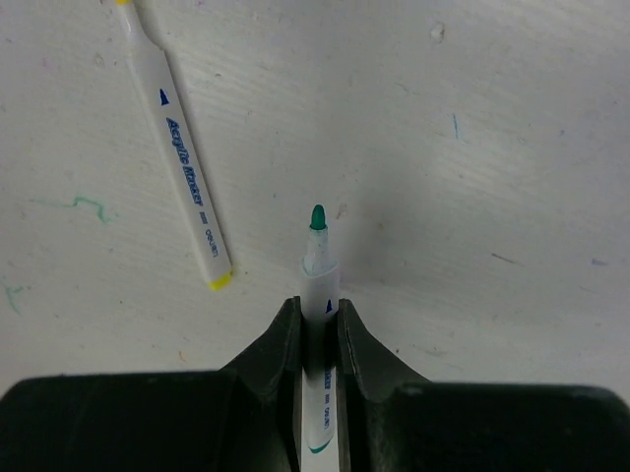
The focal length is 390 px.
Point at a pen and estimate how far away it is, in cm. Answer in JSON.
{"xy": [148, 63], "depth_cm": 12.0}
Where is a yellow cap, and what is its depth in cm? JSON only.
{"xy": [220, 284], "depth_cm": 16.4}
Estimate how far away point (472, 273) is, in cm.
15.1
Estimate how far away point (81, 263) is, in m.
0.18
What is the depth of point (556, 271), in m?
0.14
